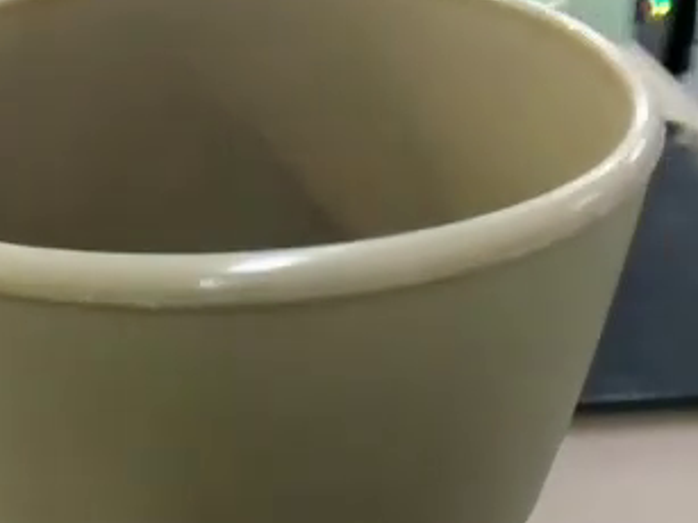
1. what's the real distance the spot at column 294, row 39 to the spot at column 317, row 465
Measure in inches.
~2.8 in.
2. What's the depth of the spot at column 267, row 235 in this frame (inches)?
~4.9 in.
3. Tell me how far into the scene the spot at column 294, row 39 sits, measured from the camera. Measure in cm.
~11.1 cm.
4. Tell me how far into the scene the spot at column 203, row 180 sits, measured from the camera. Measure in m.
~0.118 m.
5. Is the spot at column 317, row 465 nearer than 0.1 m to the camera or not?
Yes.
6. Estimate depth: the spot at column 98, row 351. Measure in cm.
~4.9 cm.
